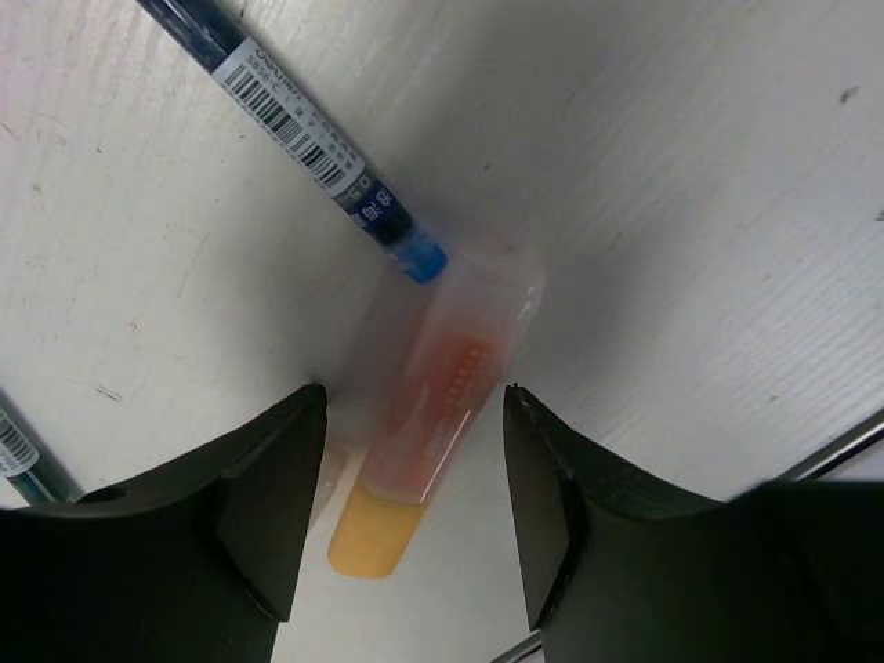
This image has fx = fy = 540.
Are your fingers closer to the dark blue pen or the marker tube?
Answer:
marker tube
